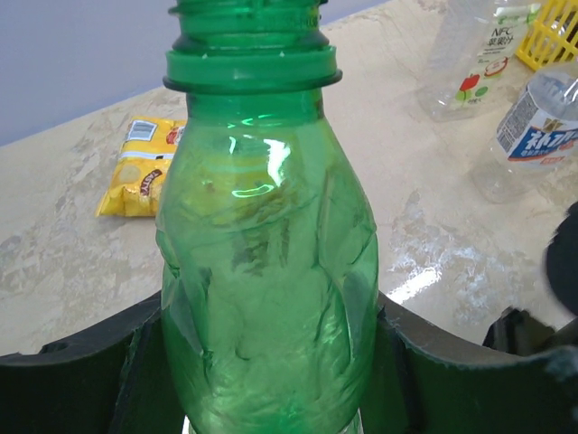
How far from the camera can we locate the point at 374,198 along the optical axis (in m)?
0.447

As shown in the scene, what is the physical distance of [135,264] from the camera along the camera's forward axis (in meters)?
0.407

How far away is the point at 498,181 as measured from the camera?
0.421 m

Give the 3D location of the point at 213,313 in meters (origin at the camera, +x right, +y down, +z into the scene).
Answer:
(-0.017, 0.019, 0.072)

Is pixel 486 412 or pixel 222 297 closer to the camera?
pixel 486 412

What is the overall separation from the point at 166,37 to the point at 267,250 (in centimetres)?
55.1

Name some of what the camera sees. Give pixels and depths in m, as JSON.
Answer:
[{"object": "uncapped green plastic bottle", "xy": [271, 235], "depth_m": 0.074}]

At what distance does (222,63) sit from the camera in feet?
0.227

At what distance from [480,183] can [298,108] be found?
449mm

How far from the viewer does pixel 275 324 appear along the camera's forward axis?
0.072 metres

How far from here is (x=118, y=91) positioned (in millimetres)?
534

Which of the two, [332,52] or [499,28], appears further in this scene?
[499,28]

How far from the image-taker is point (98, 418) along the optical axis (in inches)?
2.51

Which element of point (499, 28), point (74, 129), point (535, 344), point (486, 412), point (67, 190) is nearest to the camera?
point (486, 412)

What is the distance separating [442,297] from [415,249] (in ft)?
0.203

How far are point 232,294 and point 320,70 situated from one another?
0.050m

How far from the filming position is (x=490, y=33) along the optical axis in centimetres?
38.7

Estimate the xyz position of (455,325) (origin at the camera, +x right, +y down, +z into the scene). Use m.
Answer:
(0.169, 0.112, 0.368)
